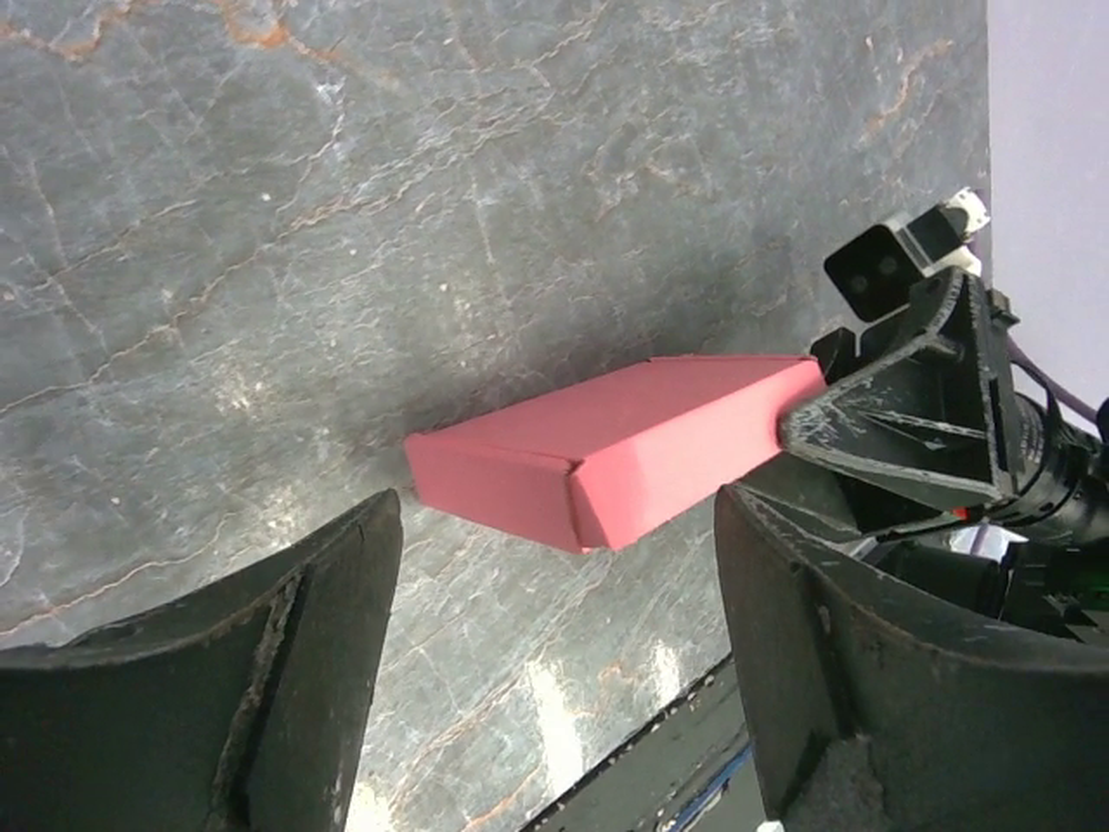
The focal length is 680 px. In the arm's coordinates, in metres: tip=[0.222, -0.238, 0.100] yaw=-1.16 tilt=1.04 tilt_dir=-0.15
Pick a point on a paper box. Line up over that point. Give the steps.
Paper box: pixel (583, 467)
Where the gripper would land: (362, 470)
Error right in the picture ≈ 0.019 m
Error up in the picture ≈ 0.006 m
Picture right, in the arm's axes = (cos(yaw), sin(yaw)) = (cos(-1.16), sin(-1.16)) = (0.399, -0.917)
Picture up, in the arm's axes = (-sin(yaw), cos(yaw)) = (0.917, 0.399)
Move = error right * picture right + error up * picture up = 0.019 * (0.399, -0.917) + 0.006 * (0.917, 0.399) = (0.013, -0.015) m
Goal = tip + move = (0.222, -0.238) + (0.013, -0.015) = (0.235, -0.253) m
Distance to move = sqrt(0.013^2 + (-0.015)^2) = 0.01985 m
Already lined up (within 0.02 m)? 0.01985 < 0.02, so yes
